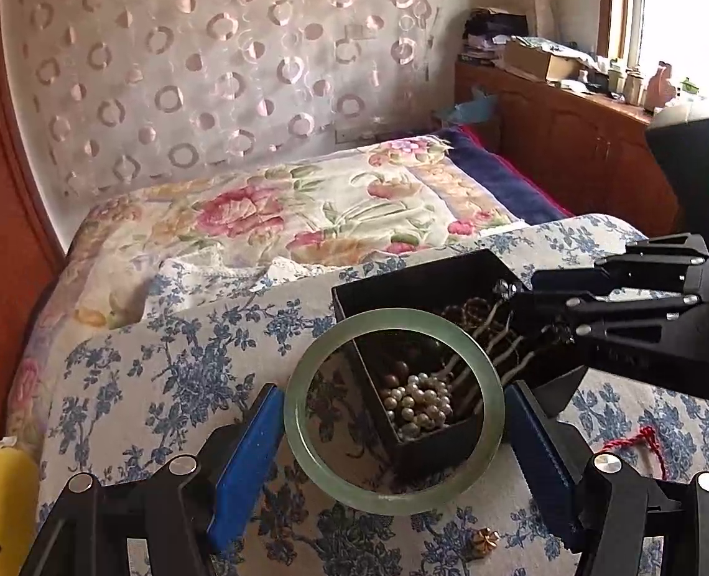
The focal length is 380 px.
Operator: Please verify whether the lens is less than 300 centimetres from pixel 614,48.
Robot: yes
Operator: How far from pixel 641,243 is pixel 239,452? (in cm) Roughly is fine. Leave out the unit.
Robot: 24
Operator: Which is at less depth: pixel 306,183 or pixel 337,264?
Robot: pixel 337,264
Operator: More than 40 centimetres between the camera and pixel 641,243?
Robot: no
Operator: Kindly provide the distance between pixel 204,121 and pixel 489,22. (in cm) Roughly is fine. Leave out the unit.
Robot: 161
Operator: is the camera less than 4 centimetres away from pixel 239,452
Robot: no
Operator: distance from pixel 306,183 to pixel 614,48? (in cm) Roughly is fine. Leave out the unit.
Robot: 168
Operator: How far does pixel 204,121 lie from the point of view of this shot? (in cm) Roughly is fine. Leave out the unit.
Robot: 175
